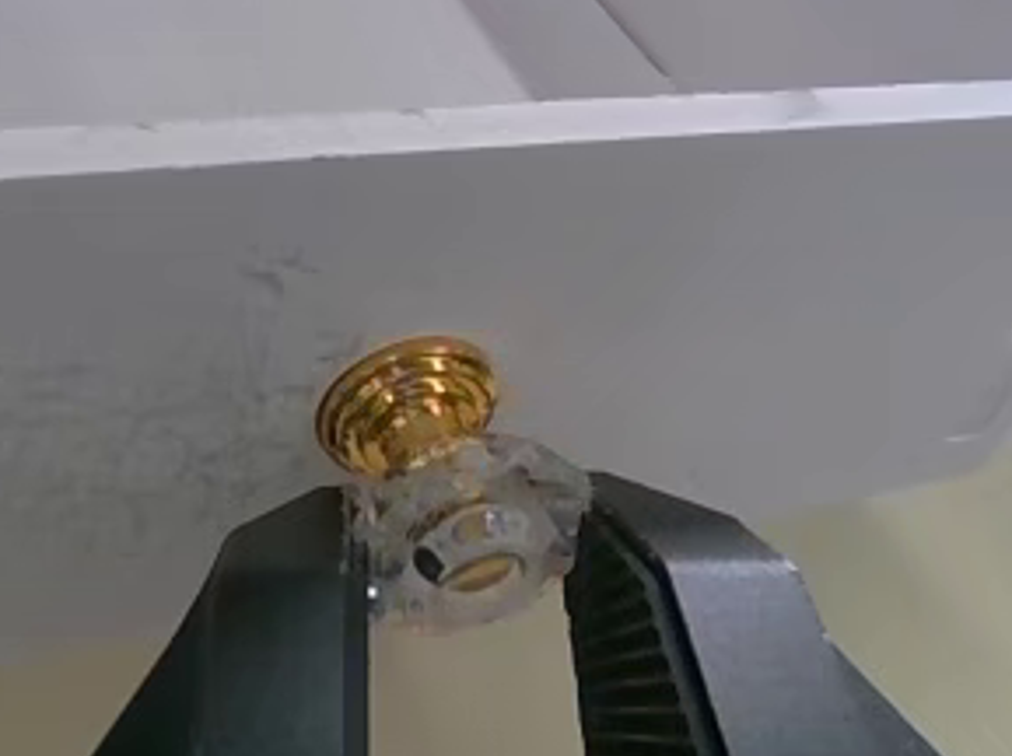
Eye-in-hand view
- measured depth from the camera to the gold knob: 3.8 inches
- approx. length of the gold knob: 0.5 inches
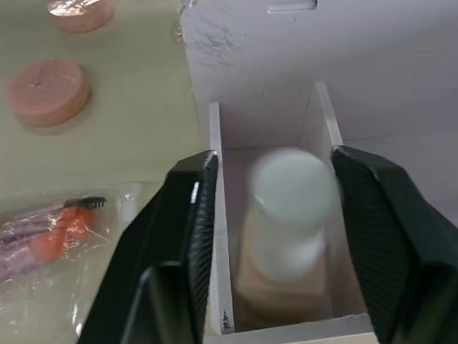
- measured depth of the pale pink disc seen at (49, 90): 9.8 inches
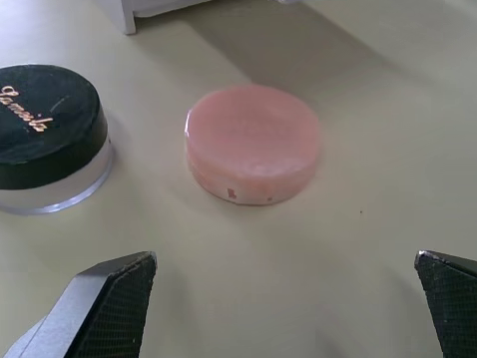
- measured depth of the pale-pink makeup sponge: 6.1 inches
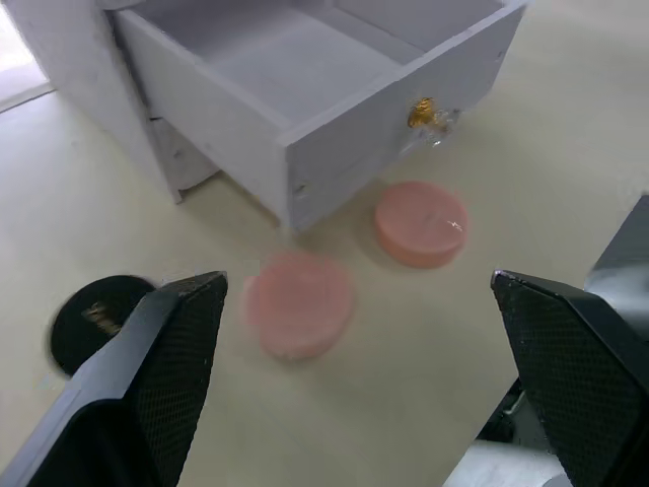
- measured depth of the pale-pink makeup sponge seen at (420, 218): 9.2 inches
